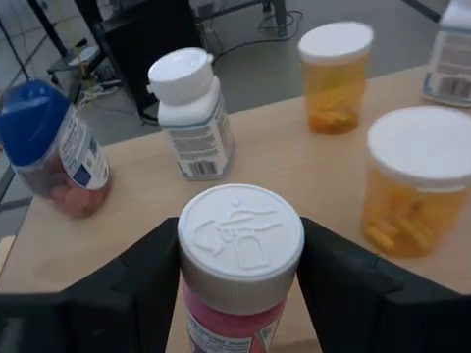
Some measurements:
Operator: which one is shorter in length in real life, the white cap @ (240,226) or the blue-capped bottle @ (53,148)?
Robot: The white cap
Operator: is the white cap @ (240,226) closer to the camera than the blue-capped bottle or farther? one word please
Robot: Closer
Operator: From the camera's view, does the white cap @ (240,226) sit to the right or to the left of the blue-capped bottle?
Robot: Right
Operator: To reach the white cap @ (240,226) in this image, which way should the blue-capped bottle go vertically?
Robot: Down
